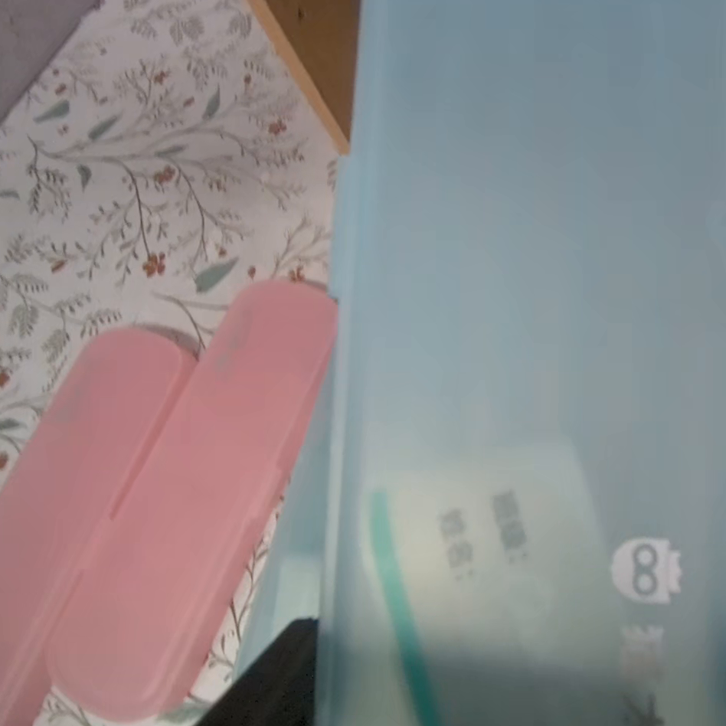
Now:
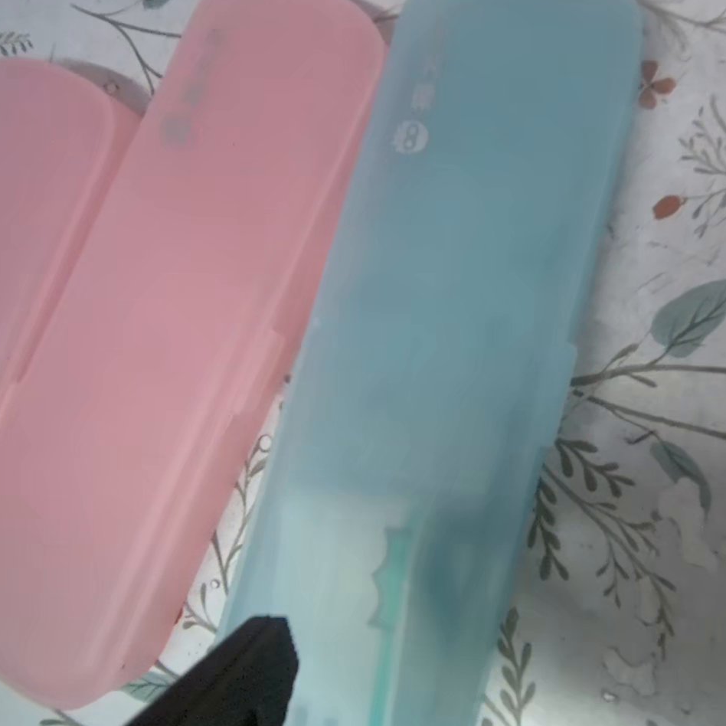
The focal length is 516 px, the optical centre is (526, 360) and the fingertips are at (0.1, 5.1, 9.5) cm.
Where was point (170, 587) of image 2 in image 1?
[203, 638]
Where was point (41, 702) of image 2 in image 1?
out of view
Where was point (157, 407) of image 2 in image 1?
[203, 523]
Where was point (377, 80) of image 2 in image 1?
[336, 333]
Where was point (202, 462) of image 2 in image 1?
[229, 555]
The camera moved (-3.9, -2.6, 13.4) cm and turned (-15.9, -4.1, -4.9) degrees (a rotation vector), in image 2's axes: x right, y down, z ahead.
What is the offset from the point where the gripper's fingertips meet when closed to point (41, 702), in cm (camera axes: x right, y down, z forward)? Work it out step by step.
In image 1: out of view, so can't triangulate
Depth by eye ≈ 15.2 cm
Right of the camera ≈ -14.4 cm
Down from the camera ≈ 9.4 cm
From the fingertips = (right, down, depth) - fingertips = (-14.4, 9.4, 15.2) - (0.1, 5.1, 9.5) = (-14.5, 4.3, 5.7) cm
Between the fingers? no
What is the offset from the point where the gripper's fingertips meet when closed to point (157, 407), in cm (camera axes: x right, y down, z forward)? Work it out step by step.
In image 1: (203, 523)
Lens distortion: small
With the camera's turn undone = (203, 523) rotated by (15.9, 4.1, 4.9) degrees = (258, 347)
Shift in x = 258 - 157 = 101 px
Pixels from centre = 258 - 526 = -268 px
Depth = (focal length * move right - pixels from centre * move ahead) / shift = (516 * (-3.9) - (-268) * 13.4) / 101 = (-2012.4 - (-3591.2)) / 101 = 1578.8 / 101 = 15.6 cm
Right of the camera = (x - centre x) * depth / focal length = (157 - 526) * 15.6 / 516 = -11.2 cm
Down from the camera = (y - centre y) * depth / focal length = (407 - 360) * 15.6 / 516 = 1.4 cm
From the fingertips = (right, down, depth) - fingertips = (-11.2, 1.4, 15.6) - (0.1, 5.1, 9.5) = (-11.3, -3.7, 6.1) cm
Between the fingers? no
